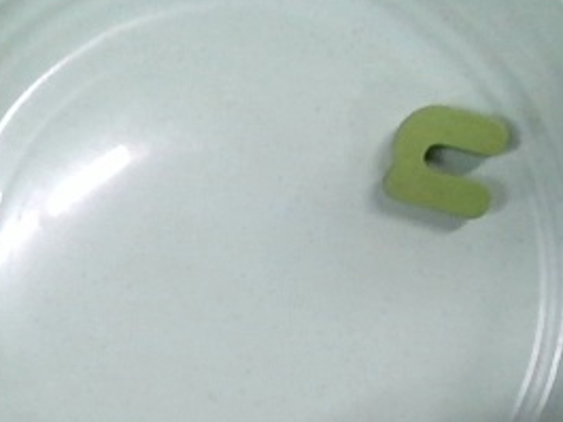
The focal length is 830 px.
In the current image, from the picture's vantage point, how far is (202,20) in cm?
19.3

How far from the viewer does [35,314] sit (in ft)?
0.655

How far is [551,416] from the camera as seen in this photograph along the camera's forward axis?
0.190 m

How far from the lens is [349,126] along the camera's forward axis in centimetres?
19.4

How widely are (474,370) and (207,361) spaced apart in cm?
6.5

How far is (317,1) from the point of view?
0.190m

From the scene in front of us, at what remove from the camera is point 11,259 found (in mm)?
199

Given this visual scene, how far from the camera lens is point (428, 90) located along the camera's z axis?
19.1 centimetres

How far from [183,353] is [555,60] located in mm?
106

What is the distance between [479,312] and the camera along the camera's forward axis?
0.195m

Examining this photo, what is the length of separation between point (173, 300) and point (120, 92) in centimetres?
5.1

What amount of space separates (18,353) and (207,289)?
0.050m

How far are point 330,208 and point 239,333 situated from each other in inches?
1.47

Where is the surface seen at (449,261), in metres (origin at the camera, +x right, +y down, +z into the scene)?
(0.039, 0.012, 0.195)

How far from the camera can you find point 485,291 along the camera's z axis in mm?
195

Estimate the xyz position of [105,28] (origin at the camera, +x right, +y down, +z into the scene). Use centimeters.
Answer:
(-4.0, -4.1, 19.3)

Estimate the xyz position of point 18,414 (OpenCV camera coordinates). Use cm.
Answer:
(-6.7, 5.1, 20.1)
